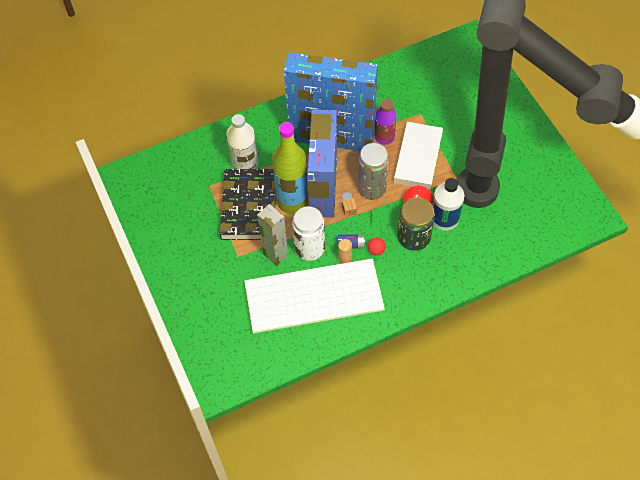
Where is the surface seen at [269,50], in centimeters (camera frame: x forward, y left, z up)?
(375.5, 19.6, 73.4)

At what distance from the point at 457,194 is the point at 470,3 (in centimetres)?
187.8

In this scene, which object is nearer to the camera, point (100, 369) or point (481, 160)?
point (481, 160)

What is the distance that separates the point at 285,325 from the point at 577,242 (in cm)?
71.4

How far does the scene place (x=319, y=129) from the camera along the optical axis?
7.210 ft

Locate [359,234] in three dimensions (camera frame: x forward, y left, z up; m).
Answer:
(2.267, -0.092, 0.013)

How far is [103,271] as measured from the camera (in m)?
3.305

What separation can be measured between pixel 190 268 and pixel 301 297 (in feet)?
0.898

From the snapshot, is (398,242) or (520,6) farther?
(398,242)

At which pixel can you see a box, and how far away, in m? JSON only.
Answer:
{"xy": [273, 234], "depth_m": 2.128}

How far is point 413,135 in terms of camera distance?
2397 millimetres

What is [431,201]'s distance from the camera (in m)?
2.283

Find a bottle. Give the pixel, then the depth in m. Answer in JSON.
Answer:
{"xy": [385, 123], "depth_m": 2.337}

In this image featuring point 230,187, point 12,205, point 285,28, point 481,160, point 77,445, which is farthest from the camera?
point 285,28

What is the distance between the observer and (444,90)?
2.495 metres

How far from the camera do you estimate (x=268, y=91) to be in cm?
366.0

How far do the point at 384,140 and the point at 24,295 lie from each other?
1508mm

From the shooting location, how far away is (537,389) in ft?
10.081

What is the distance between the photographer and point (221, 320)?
2196 mm
